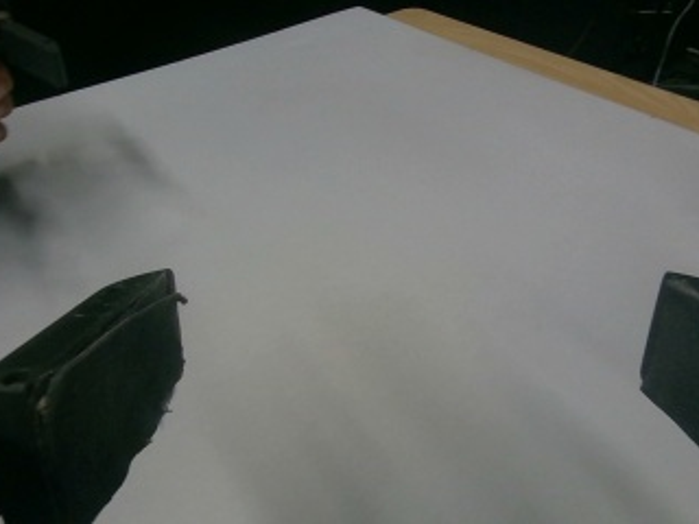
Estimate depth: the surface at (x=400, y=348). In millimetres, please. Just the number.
242

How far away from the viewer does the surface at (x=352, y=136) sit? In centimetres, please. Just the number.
39.1

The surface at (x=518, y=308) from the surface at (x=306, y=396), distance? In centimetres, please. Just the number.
12.2

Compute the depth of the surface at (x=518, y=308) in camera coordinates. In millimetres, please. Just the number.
255

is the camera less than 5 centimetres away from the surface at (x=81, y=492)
Nope.

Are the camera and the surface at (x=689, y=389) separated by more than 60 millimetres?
Yep.

